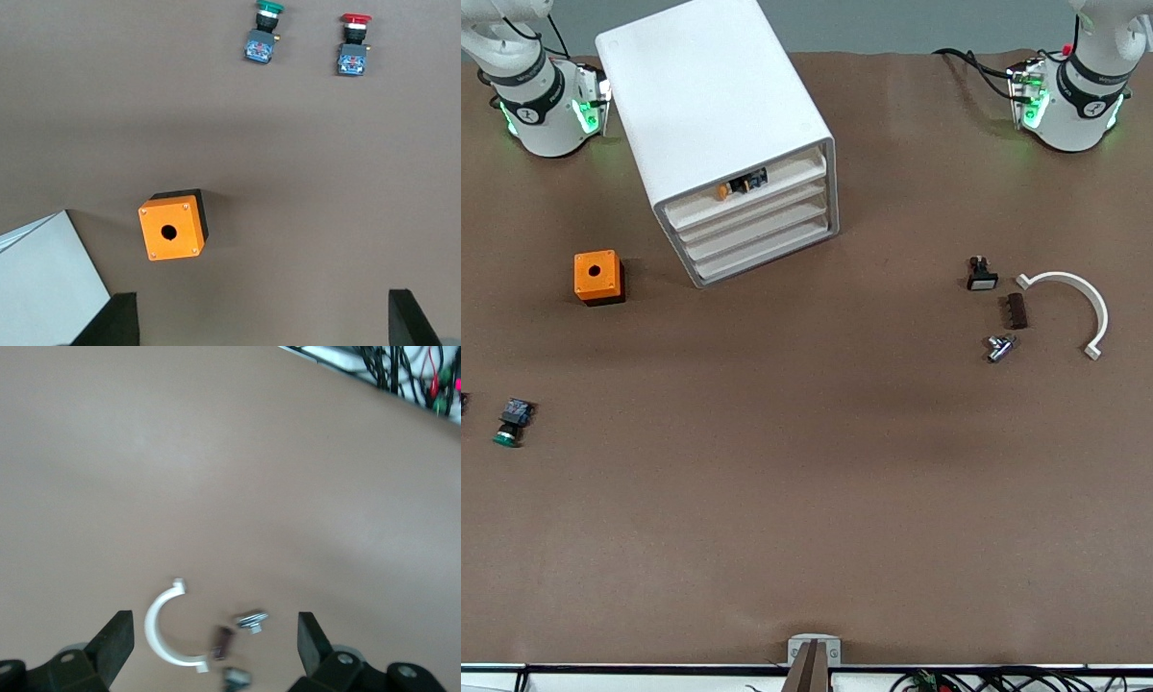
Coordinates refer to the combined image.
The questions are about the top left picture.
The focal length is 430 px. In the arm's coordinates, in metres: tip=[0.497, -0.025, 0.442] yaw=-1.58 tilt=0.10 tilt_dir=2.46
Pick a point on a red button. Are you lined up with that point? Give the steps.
Red button: pixel (354, 43)
Going straight down, the gripper lands at: (300, 123)
Gap right in the picture ~ 0.073 m
Gap up in the picture ~ 0.110 m
Picture right, in the arm's axes = (cos(yaw), sin(yaw)) = (cos(-1.58), sin(-1.58)) = (-0.009, -1.000)
Picture up, in the arm's axes = (-sin(yaw), cos(yaw)) = (1.000, -0.009)
Move = gap right * picture right + gap up * picture up = 0.073 * (-0.009, -1.000) + 0.110 * (1.000, -0.009) = (0.109, -0.074) m
Target = tip + move = (0.497, -0.025) + (0.109, -0.074) = (0.606, -0.099) m
Distance to move = sqrt(0.109**2 + (-0.074)**2) = 0.132 m
Lined up (within 0.02 m)? 0.132 >= 0.02, so no
